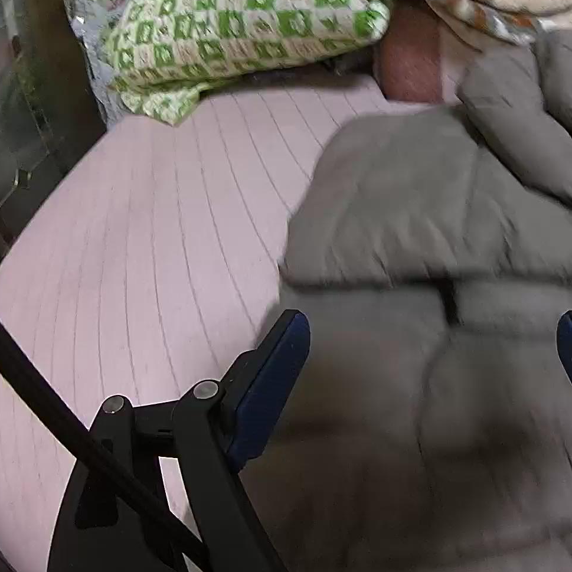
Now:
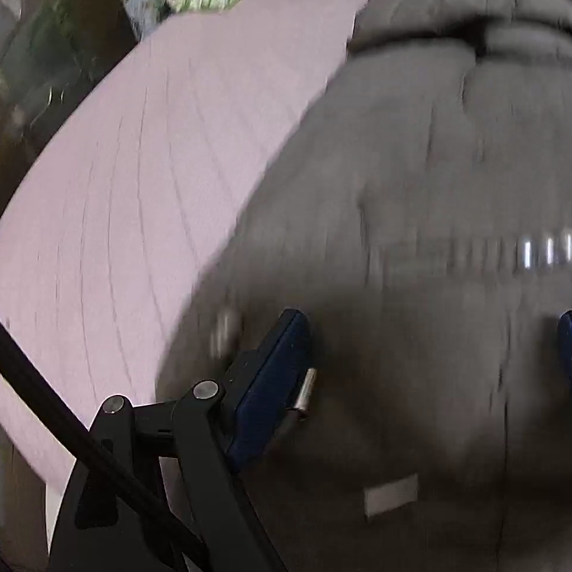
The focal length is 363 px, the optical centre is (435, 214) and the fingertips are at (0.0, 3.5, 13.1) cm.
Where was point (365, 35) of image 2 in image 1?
[297, 275]
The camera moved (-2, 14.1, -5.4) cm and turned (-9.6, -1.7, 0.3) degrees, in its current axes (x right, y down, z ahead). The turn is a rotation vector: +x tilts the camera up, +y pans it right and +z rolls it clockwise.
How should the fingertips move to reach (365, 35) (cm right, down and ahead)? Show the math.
Match in image 1: (297, 275)
Lens distortion: too large to triangulate
Depth by eye: about 25.5 cm
Right of the camera: about -5.5 cm
Down from the camera: about -14.0 cm
From the fingertips = (right, down, depth) - fingertips = (-5.5, -14.0, 25.5) - (0.0, 3.5, 13.1) = (-5.5, -17.5, 12.4) cm
If I closed now, would that point be between the fingertips? no
